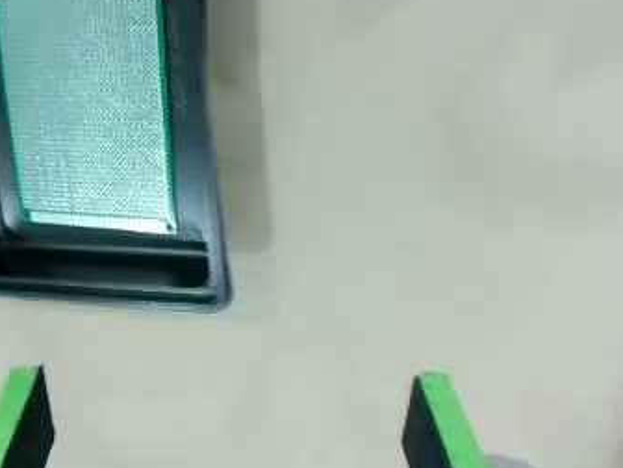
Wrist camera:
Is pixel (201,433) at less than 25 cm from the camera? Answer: no
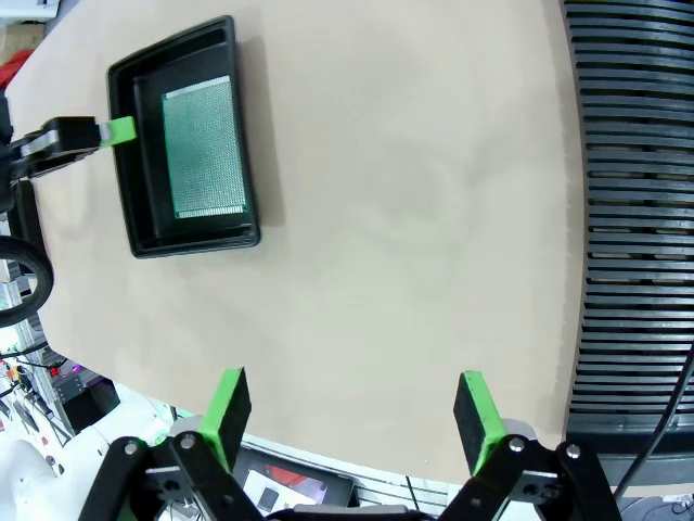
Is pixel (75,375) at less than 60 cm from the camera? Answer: no
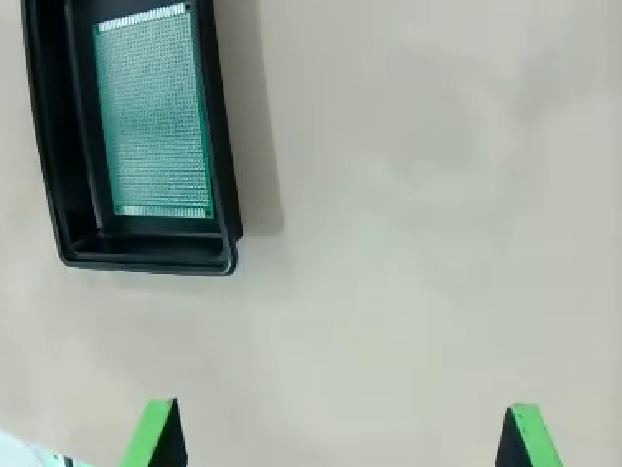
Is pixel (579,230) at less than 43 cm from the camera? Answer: yes
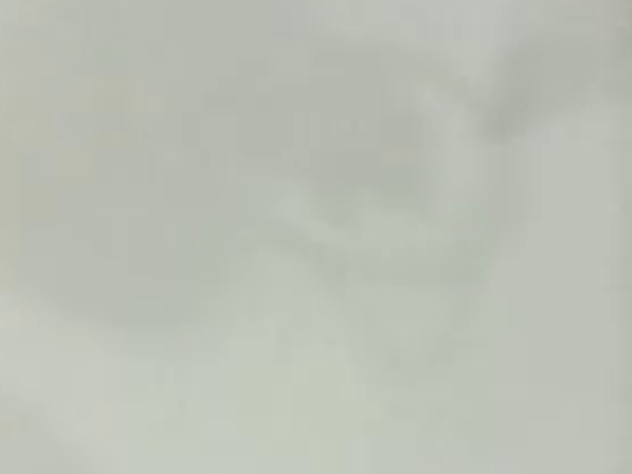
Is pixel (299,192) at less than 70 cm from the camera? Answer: yes
